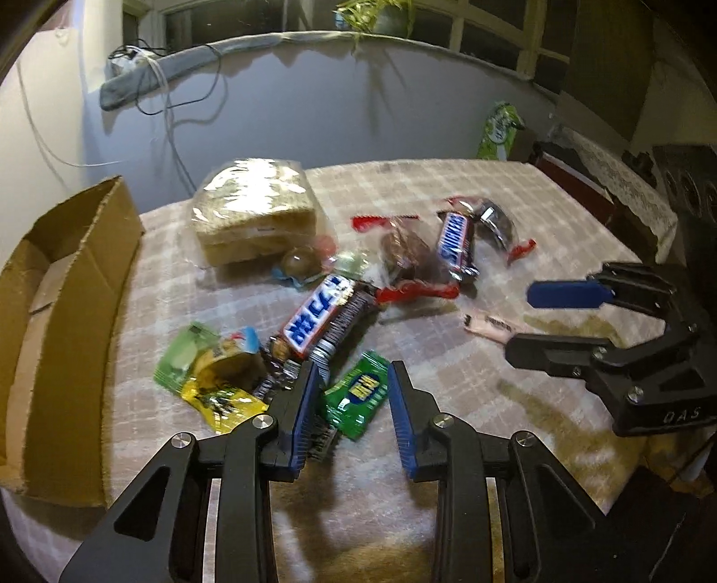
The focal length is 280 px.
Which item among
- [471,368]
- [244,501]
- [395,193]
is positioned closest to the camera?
[244,501]

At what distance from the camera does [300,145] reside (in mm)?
614

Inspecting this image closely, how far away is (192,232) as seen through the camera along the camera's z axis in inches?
5.96

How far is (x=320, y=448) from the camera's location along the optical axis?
0.111m

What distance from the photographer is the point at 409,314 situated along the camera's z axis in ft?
0.558

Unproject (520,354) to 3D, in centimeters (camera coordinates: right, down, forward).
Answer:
(7.8, 2.6, 11.0)

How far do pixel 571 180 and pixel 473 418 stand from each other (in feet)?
3.050

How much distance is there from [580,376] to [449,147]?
900 mm

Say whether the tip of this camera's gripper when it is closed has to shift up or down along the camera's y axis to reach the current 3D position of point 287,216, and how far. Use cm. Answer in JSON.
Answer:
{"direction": "up", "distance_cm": 8.4}

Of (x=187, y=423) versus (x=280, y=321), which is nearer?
(x=187, y=423)

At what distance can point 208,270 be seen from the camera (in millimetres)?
183

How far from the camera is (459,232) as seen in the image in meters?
0.194

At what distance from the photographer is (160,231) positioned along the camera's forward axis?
0.210 meters

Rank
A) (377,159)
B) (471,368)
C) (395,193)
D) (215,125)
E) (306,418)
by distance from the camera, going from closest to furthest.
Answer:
1. (306,418)
2. (471,368)
3. (395,193)
4. (215,125)
5. (377,159)

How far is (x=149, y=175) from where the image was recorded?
48.8 centimetres

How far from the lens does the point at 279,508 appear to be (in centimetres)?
9.4

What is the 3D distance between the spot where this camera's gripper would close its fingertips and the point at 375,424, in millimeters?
30

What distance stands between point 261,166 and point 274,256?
0.077 meters

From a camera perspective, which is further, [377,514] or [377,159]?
[377,159]

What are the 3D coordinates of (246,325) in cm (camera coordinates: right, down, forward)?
(-6.4, 1.7, 15.7)

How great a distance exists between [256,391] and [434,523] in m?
0.109

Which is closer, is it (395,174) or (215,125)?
(395,174)

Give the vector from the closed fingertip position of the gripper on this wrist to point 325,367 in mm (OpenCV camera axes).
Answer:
(-13, -1, 1)

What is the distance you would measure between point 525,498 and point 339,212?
23.2cm

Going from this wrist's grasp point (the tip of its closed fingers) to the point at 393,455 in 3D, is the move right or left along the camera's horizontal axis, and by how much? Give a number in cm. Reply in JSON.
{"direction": "right", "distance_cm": 1.9}

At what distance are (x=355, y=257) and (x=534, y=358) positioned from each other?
13.5cm

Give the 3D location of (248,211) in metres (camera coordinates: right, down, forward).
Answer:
(-0.064, -0.053, 0.154)
